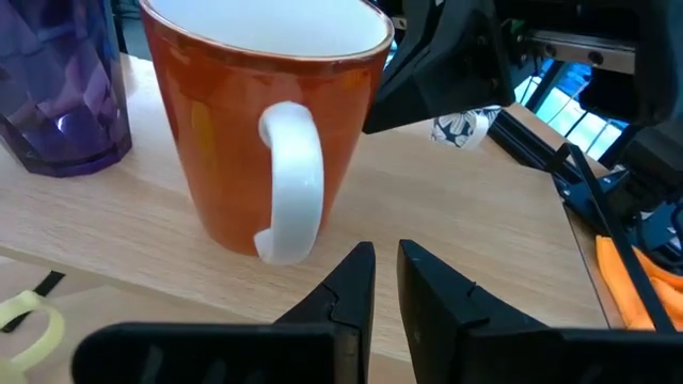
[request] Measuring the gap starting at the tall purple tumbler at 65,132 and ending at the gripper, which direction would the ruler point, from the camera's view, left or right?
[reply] Right
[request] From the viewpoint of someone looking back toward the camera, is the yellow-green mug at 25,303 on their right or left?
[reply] Right
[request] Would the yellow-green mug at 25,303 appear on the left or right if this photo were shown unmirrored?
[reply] Left
